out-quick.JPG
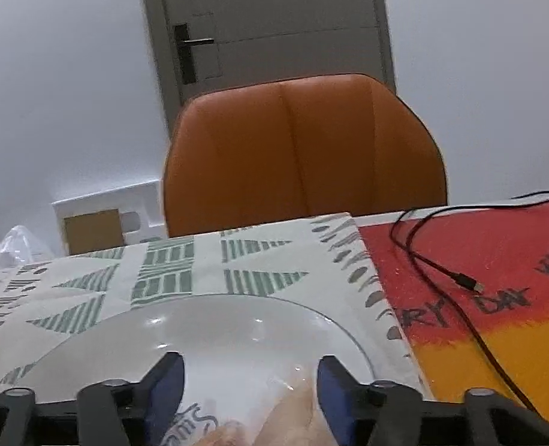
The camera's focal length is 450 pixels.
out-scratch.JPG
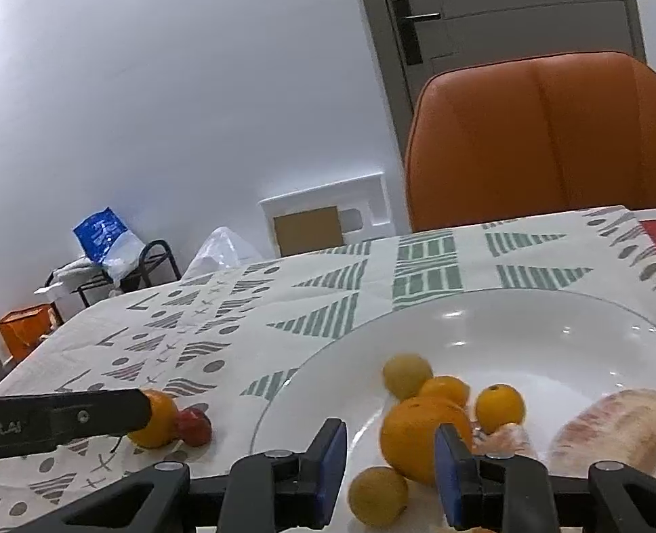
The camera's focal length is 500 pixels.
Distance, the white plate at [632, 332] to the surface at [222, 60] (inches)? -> Estimated: 69.8 inches.
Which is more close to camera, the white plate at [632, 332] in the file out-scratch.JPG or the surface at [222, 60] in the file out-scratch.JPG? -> The white plate at [632, 332] in the file out-scratch.JPG is closer.
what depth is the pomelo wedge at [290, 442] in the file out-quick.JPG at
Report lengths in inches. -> That's 7.4 inches.
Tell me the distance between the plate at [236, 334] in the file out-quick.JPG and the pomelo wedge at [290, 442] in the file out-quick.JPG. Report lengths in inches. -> Straight line: 4.2 inches.
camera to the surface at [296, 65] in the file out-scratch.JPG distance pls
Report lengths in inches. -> Somewhere near 65.8 inches.
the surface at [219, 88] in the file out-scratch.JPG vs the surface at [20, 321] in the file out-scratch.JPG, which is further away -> The surface at [20, 321] in the file out-scratch.JPG, I'd say.
